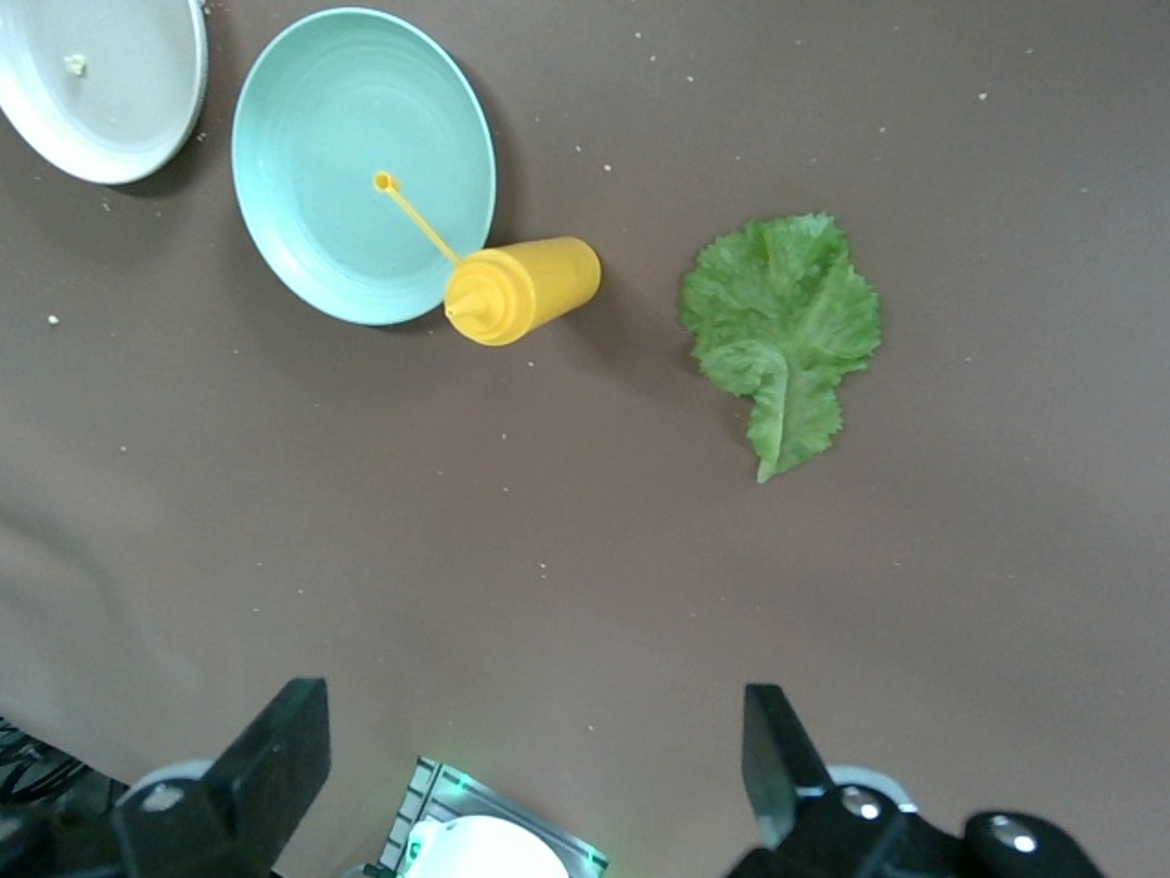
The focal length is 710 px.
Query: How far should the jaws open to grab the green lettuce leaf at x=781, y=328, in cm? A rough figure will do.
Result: 11 centimetres
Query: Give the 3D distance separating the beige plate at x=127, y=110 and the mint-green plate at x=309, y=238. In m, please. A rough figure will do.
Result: 0.17 metres
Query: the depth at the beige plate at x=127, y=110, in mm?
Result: 523 millimetres
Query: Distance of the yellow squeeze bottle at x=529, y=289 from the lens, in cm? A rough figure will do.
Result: 35 centimetres
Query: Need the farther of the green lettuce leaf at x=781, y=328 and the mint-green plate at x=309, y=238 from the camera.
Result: The mint-green plate
